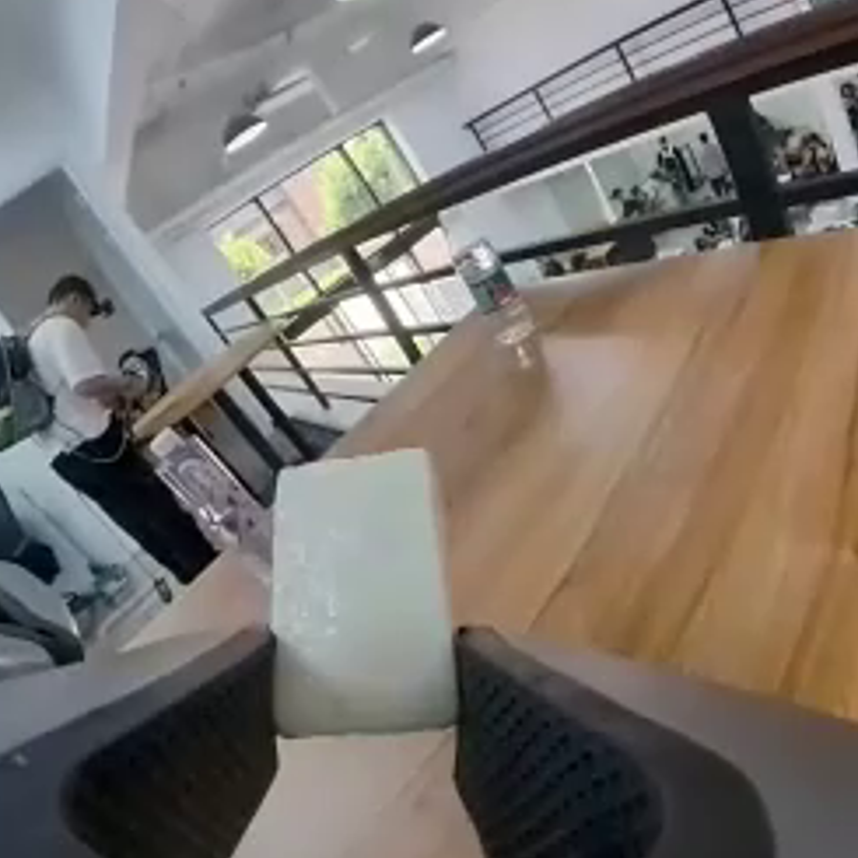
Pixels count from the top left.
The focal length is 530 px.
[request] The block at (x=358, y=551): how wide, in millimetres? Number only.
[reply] 36
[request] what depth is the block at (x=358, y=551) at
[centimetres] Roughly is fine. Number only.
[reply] 11
